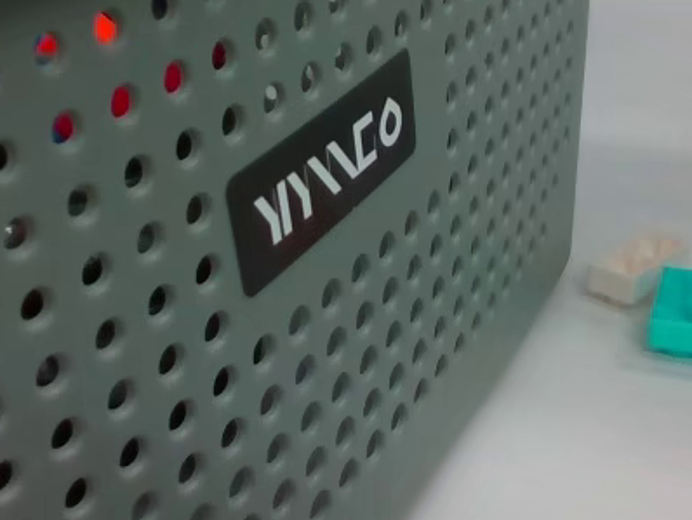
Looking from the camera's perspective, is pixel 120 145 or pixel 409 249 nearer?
pixel 120 145

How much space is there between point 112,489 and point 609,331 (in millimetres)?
206

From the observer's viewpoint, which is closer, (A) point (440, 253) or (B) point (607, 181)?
(A) point (440, 253)

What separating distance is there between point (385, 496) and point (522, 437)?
0.213ft

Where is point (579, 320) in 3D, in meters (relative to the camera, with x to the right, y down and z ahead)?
(0.071, 0.018, 0.331)

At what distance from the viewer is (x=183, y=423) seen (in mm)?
166

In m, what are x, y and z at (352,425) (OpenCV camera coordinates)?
(0.001, 0.033, 0.211)

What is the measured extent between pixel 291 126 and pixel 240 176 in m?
0.014

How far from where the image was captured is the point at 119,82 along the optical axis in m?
0.136

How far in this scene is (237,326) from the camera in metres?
0.169

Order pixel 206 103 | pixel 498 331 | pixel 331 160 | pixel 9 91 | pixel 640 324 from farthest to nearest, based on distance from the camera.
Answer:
pixel 640 324 > pixel 498 331 > pixel 331 160 > pixel 206 103 > pixel 9 91

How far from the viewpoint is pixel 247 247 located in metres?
0.167

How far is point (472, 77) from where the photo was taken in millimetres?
231

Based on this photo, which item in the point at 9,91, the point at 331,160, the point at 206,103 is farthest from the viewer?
the point at 331,160

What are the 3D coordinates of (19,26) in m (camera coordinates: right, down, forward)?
(-0.038, -0.027, 0.121)

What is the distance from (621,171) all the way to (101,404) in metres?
0.316

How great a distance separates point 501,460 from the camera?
0.909ft

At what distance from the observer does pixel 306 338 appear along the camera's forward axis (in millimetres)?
188

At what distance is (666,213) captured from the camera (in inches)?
15.38

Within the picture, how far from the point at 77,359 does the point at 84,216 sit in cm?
2.0

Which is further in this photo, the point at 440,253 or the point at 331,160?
the point at 440,253

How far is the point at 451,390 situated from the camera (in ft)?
0.834
